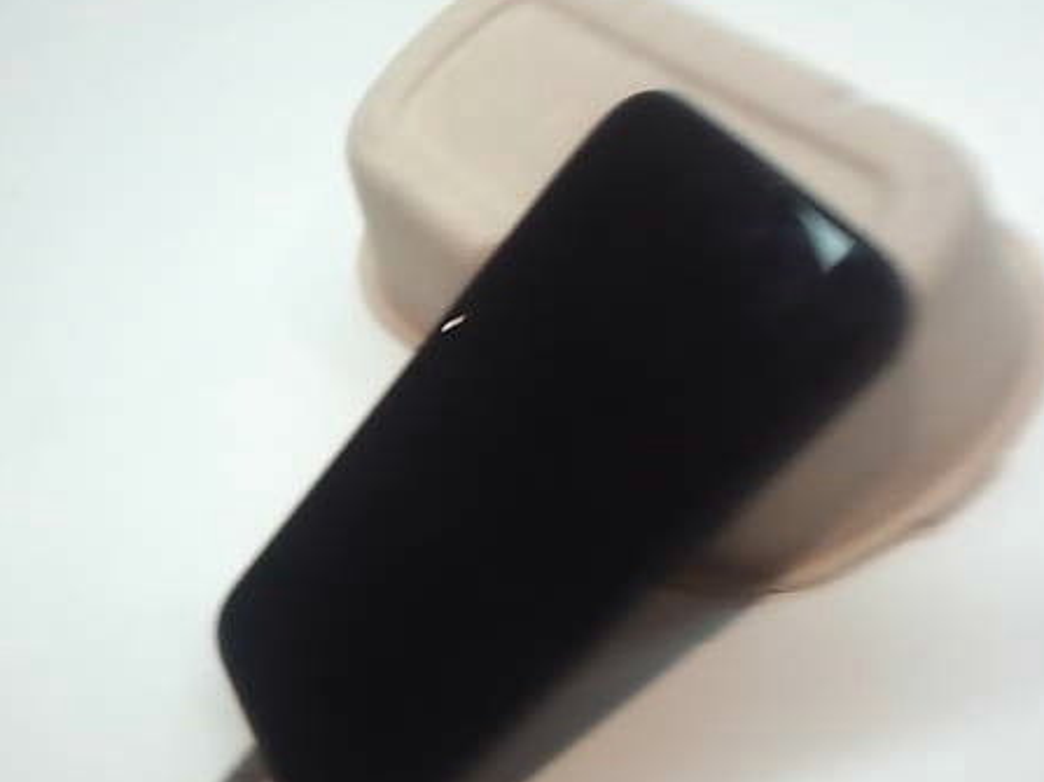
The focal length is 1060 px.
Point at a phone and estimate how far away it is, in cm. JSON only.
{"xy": [676, 313], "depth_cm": 19.6}
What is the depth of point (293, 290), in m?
0.34
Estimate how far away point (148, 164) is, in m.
0.39
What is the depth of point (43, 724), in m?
0.30
